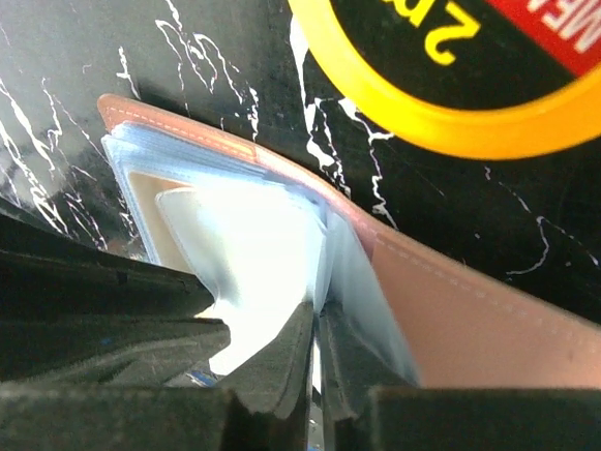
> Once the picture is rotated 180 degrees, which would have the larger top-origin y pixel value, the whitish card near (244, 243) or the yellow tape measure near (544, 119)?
The yellow tape measure.
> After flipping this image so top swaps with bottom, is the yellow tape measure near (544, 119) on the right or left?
Right.
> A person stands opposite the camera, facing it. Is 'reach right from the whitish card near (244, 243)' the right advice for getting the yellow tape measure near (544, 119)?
No.
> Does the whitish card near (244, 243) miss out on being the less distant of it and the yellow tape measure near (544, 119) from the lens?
Yes.
